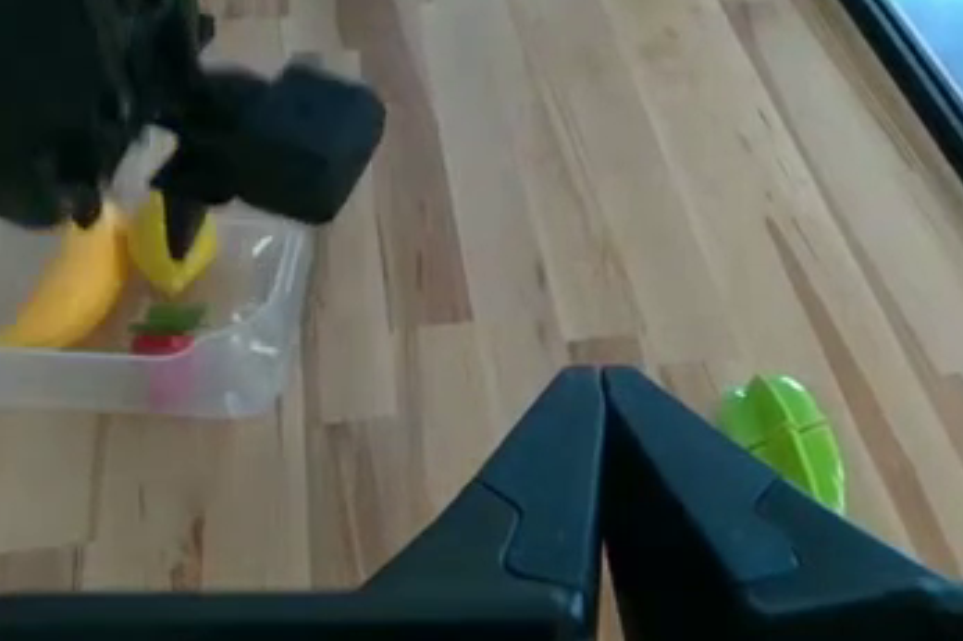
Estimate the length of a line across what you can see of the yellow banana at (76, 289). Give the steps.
Real span ≈ 3.5 cm
Endpoints: (48, 270), (110, 312)
Span in pixels = √((110 - 48)² + (312 - 270)²) = 75 px
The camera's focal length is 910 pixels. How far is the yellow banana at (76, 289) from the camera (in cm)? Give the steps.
Distance from the camera = focal length · real span / span in pixels = 910 · 3.5 / 75 = 42.5 cm
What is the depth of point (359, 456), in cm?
41.5
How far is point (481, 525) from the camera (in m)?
0.07
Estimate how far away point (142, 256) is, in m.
0.45
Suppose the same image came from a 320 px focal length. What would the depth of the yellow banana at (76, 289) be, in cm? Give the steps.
Distance from the camera = focal length · real span / span in pixels = 320 · 3.5 / 75 = 14.9 cm
